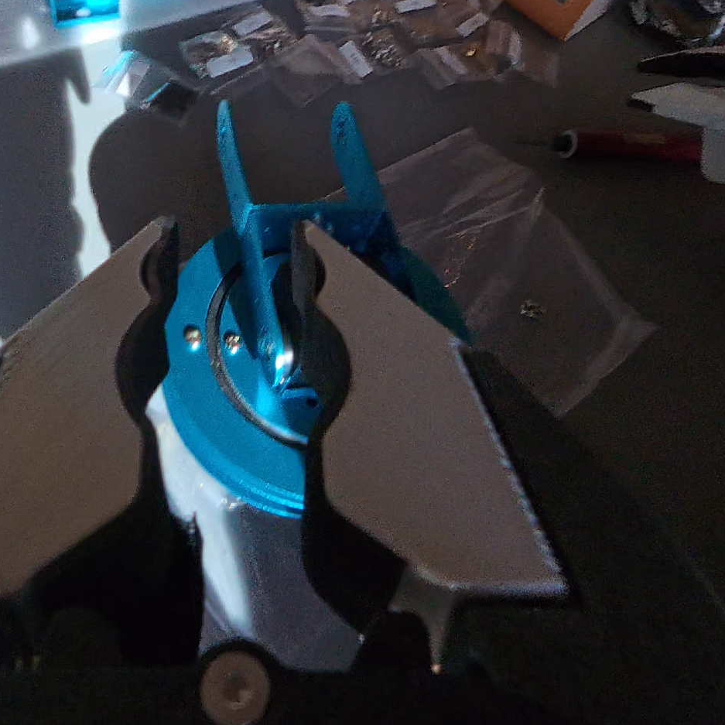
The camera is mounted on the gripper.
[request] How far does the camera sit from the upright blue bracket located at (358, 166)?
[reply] about 25.4 centimeters
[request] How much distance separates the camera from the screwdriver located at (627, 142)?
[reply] about 44.0 centimeters
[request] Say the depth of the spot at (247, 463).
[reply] about 21.0 centimeters
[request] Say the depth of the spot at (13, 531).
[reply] about 6.5 centimeters
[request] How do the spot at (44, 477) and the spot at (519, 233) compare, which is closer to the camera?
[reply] the spot at (44, 477)
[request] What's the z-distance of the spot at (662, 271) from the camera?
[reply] about 42.0 centimeters
